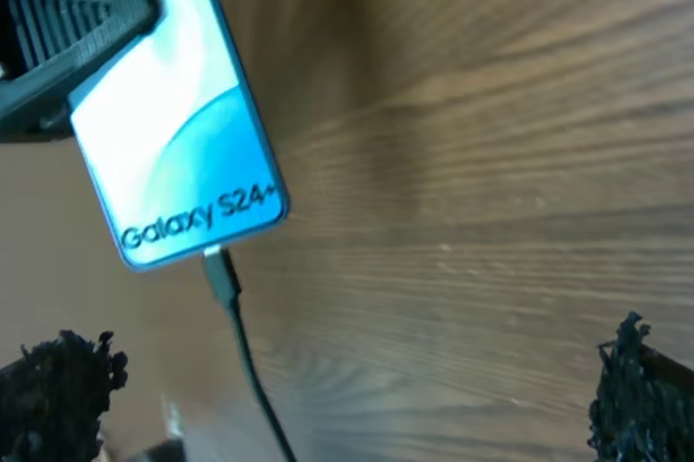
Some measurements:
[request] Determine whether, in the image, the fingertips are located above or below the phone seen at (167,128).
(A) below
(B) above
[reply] A
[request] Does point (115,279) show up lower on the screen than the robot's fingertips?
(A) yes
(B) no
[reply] B
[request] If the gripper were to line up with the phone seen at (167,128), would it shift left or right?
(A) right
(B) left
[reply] B
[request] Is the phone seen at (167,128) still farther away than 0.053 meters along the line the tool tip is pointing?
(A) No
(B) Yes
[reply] B
